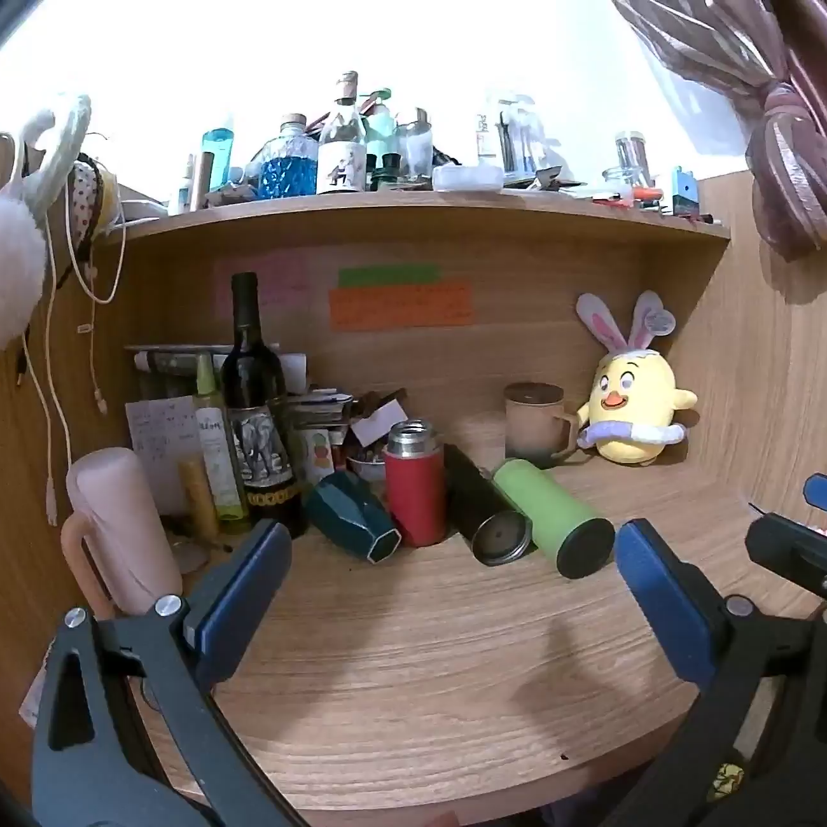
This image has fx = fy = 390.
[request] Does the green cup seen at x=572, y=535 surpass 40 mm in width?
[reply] Yes
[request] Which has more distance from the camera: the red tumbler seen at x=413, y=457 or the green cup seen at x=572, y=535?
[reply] The red tumbler
